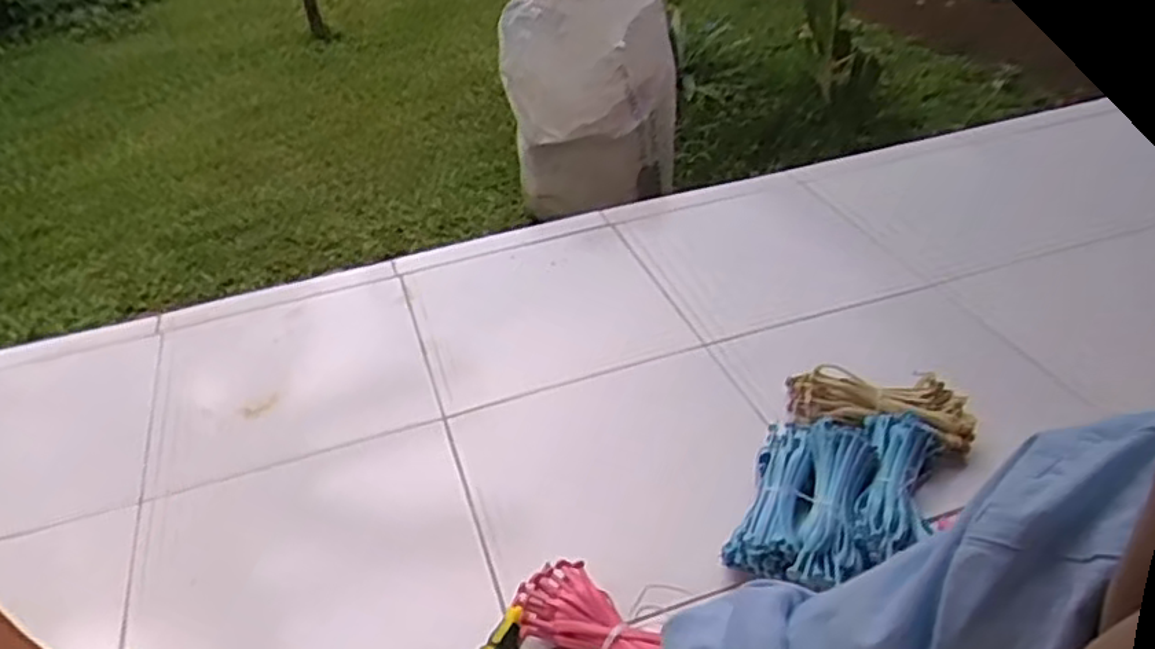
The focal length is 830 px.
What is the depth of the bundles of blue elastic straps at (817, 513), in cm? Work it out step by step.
Opposite edges: (732, 532), (932, 532)
Physical size ≈ 22.3 cm
Apparent size = 932 - 732 = 200 px
Distance = focal length · physical size / apparent size = 830 · 22.3 / 200 = 92.5 cm
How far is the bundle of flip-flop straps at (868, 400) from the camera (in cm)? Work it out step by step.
Opposite edges: (785, 382), (976, 419)
Physical size ≈ 24.4 cm
Apparent size = √((976 - 785)² + (419 - 382)²) = 195 px
Distance = focal length · physical size / apparent size = 830 · 24.4 / 195 = 103.9 cm
